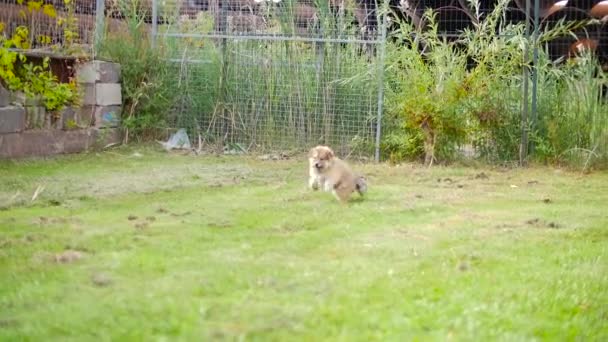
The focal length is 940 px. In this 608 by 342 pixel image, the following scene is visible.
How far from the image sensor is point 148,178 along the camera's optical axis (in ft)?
29.7

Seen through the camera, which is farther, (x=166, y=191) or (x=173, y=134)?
(x=173, y=134)

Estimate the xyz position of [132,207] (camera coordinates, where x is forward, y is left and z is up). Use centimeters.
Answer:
(716, 130, -28)

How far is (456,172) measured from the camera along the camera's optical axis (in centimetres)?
1040

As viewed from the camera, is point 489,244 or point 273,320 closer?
point 273,320

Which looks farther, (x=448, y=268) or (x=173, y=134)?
(x=173, y=134)

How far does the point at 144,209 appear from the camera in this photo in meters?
7.06

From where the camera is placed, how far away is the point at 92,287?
445 centimetres

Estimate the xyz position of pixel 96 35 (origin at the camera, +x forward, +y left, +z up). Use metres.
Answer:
(11.95, 2.63, 1.72)

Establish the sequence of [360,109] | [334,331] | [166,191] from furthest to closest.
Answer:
[360,109] → [166,191] → [334,331]

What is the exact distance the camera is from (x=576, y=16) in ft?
47.2

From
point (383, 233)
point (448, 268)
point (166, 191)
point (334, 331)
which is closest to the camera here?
point (334, 331)

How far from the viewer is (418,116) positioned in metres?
10.9

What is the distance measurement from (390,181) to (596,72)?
3746mm

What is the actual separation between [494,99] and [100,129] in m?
4.76

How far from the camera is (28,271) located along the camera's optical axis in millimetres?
4812

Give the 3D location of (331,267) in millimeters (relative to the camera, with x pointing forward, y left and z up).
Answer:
(5066, -148, -519)

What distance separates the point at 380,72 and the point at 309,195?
3.60 meters

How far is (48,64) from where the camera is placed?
1076cm

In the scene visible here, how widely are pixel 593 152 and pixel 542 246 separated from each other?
5.04 m

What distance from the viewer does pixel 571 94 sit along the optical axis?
11.1 meters

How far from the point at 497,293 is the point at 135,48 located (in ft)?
27.4

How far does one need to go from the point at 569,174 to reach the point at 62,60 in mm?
5998
